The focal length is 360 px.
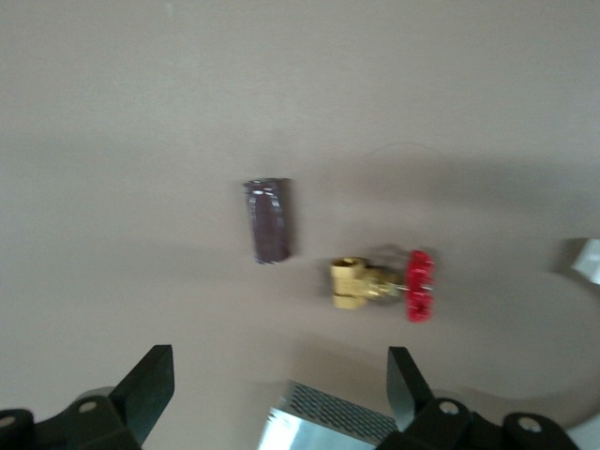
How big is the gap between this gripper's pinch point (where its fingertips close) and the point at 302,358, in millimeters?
161

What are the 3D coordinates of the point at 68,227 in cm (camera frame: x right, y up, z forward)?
(-20.7, 0.2, 31.9)

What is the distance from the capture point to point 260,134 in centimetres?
27.8

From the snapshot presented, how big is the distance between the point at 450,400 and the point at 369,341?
0.202 m

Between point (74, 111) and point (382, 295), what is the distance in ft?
0.935

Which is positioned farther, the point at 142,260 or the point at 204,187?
the point at 142,260

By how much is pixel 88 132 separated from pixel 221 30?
5.42 inches

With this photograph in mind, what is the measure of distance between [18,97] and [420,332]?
1.256 feet

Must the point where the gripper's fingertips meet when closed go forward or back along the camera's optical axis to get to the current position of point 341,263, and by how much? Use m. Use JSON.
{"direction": "forward", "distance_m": 0.117}

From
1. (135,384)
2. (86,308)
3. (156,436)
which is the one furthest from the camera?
(156,436)

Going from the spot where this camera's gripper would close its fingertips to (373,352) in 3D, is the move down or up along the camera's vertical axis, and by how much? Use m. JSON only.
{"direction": "down", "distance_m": 0.042}

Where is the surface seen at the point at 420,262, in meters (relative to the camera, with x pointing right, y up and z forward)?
(0.080, -0.023, 0.248)

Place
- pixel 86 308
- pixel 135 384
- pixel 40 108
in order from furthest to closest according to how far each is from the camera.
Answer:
pixel 86 308 > pixel 40 108 > pixel 135 384

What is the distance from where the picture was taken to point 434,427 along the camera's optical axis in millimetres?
96

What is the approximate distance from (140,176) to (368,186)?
0.610 ft

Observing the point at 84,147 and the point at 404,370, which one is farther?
the point at 84,147

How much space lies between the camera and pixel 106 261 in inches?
12.65

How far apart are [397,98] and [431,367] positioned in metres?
0.216

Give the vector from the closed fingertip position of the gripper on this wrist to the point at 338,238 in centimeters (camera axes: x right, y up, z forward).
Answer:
(3.9, 5.5, 12.3)

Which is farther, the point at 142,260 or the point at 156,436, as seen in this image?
the point at 156,436

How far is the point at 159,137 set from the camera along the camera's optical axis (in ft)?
0.947

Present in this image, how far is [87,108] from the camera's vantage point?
29.1 centimetres

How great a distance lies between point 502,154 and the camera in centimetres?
25.6

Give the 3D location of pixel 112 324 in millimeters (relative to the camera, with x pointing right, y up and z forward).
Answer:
(-177, -89, 336)

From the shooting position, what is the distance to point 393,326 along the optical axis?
0.298 m

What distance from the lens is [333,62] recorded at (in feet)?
0.847

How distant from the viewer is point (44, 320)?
345 mm
